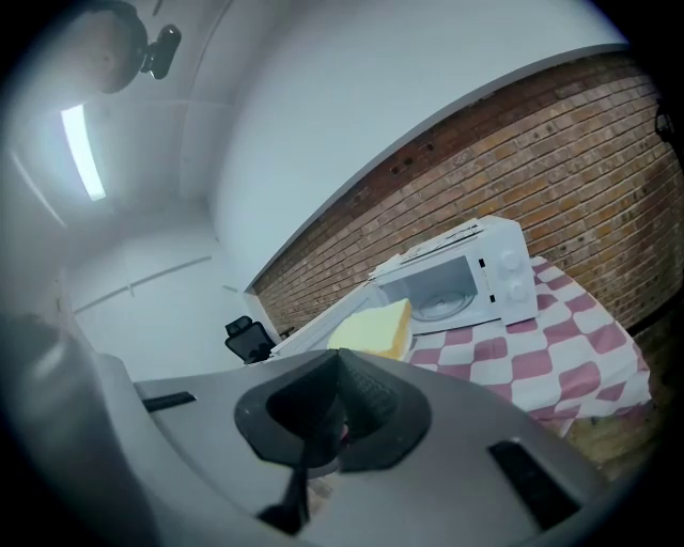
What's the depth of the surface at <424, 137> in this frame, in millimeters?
542 mm
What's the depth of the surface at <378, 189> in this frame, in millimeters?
759 mm
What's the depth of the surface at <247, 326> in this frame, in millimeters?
1793 mm
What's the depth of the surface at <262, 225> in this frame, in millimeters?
1246 mm
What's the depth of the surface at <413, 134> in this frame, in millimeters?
500 mm
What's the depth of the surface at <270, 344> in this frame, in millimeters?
1898 mm
